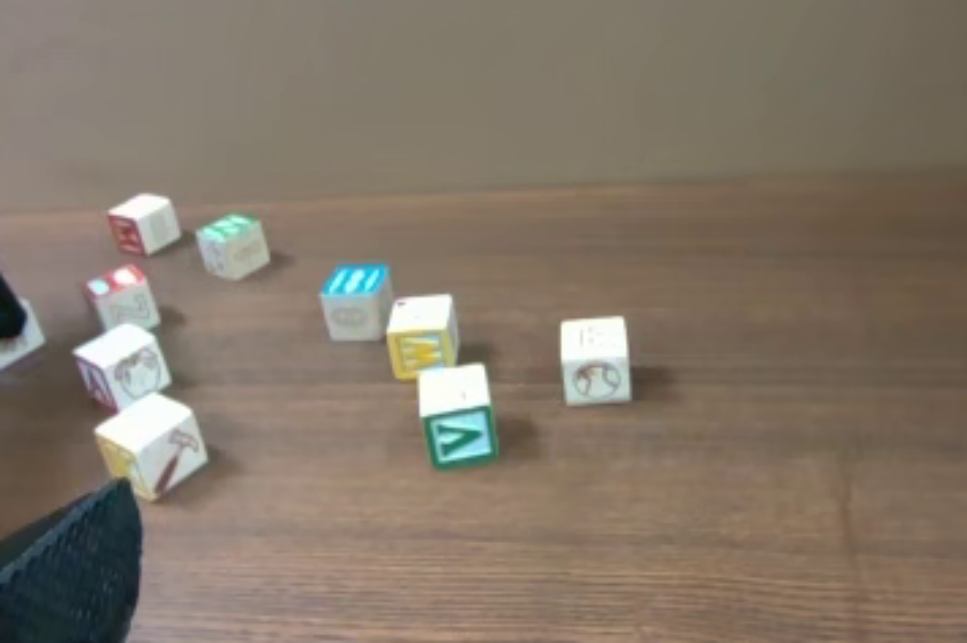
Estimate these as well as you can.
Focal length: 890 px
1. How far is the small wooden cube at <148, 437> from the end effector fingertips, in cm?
About 33.0 cm.
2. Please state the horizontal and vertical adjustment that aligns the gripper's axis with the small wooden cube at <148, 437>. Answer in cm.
Left: 17.7 cm and down: 16.7 cm.
